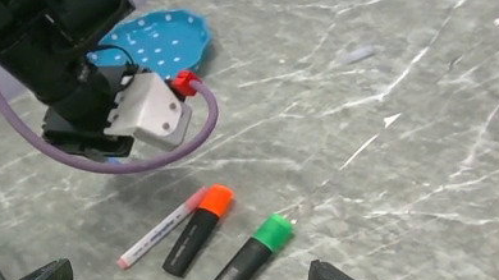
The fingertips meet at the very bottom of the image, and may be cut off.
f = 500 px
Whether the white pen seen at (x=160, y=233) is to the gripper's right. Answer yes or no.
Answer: no
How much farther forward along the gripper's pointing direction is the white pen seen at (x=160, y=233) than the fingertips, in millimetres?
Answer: That'd be 237mm.
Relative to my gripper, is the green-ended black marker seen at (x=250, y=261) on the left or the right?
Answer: From what I can see, right.
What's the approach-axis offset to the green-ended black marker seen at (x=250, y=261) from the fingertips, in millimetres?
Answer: The green-ended black marker seen at (x=250, y=261) is 179mm ahead.
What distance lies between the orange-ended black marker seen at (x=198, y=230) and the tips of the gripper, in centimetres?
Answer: Distance is 35.2cm.
